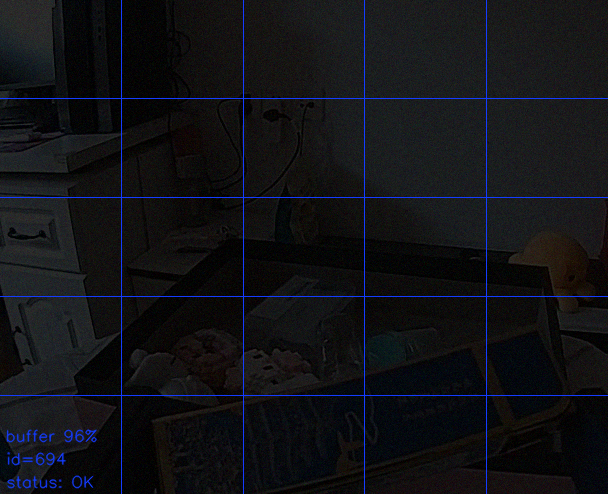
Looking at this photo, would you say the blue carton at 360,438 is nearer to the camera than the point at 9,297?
Yes.
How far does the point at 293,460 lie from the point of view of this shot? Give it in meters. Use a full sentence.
The point at 293,460 is at a depth of 0.09m.
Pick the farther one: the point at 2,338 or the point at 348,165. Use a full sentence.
In this photo, of the point at 2,338 and the point at 348,165, the more distant one is the point at 2,338.
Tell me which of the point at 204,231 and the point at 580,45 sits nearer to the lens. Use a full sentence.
Between the point at 204,231 and the point at 580,45, the lens is nearest to the point at 580,45.
